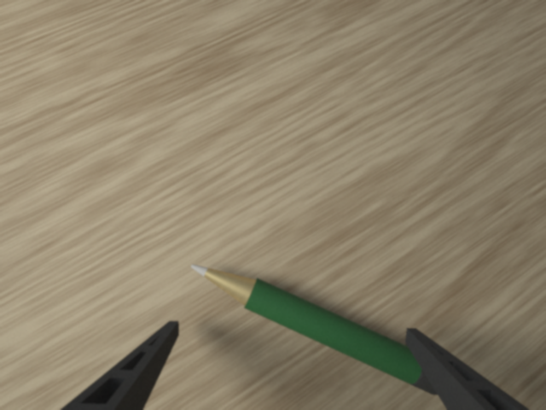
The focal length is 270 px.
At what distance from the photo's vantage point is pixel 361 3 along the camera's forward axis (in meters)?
0.184

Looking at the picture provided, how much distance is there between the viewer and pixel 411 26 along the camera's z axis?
0.600 feet

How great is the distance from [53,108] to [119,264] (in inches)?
3.93

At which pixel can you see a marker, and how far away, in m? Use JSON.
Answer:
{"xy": [322, 326], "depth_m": 0.122}

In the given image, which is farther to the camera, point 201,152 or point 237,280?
point 201,152

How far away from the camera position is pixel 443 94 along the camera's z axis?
0.565 ft

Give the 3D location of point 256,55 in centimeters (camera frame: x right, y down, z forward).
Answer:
(-1.1, -9.6, 17.0)

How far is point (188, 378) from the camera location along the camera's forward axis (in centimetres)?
12.7

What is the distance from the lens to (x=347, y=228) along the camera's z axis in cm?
14.9

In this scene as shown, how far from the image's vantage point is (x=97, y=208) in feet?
0.466

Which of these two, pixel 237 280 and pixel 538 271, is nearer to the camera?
pixel 237 280

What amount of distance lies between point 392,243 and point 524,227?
0.266ft

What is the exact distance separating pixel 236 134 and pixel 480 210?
0.150m

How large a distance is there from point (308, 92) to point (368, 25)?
6.9 cm

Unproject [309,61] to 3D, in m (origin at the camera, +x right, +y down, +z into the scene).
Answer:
(0.023, -0.093, 0.171)

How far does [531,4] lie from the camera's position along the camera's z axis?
19.5cm

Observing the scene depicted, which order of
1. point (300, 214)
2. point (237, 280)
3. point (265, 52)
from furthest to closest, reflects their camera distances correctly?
point (265, 52) → point (300, 214) → point (237, 280)

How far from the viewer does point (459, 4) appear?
0.190 meters
